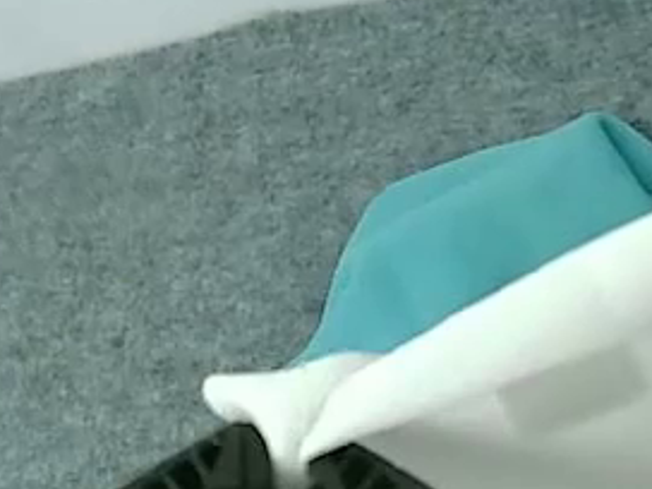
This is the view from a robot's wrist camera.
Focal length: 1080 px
Give an estimate of the distance between the point at (480, 75) and the teal shirt at (492, 250).
(A) 6.7 cm
(B) 11.2 cm
(C) 31.7 cm
(D) 18.8 cm
Answer: (B)
Is it the point at (293, 85) or the point at (379, 459) that's closer to the camera?
(A) the point at (379, 459)
(B) the point at (293, 85)
Answer: (A)
distance camera the teal shirt at (492, 250)
(A) 13.2 cm
(B) 28.9 cm
Answer: (B)
